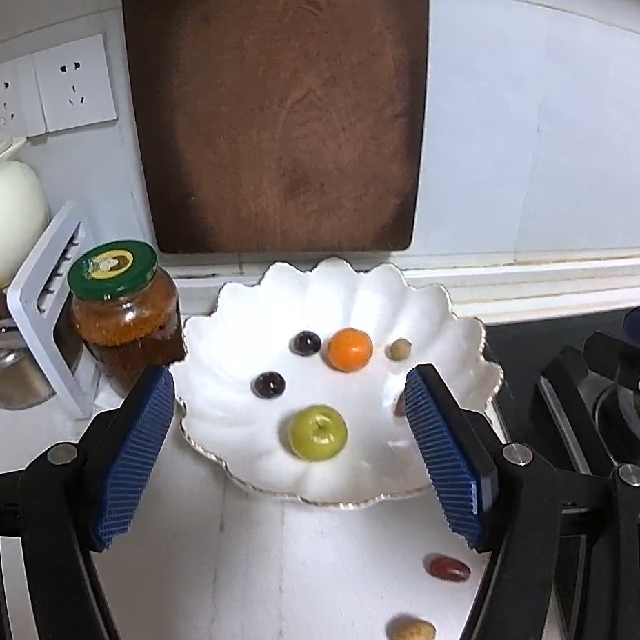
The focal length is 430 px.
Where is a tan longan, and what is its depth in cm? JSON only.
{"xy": [400, 349], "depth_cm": 40.7}
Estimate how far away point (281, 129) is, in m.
0.36
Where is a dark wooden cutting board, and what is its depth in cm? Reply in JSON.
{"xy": [277, 69], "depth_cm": 33.5}
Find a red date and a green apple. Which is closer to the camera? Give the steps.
Red date: pixel (445, 567), depth ≈ 23.0 cm
Green apple: pixel (318, 433), depth ≈ 30.6 cm
Compare the depths: 23.0 < 30.6
Closer to the camera: red date
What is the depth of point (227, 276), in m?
0.49
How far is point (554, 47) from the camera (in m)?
0.33
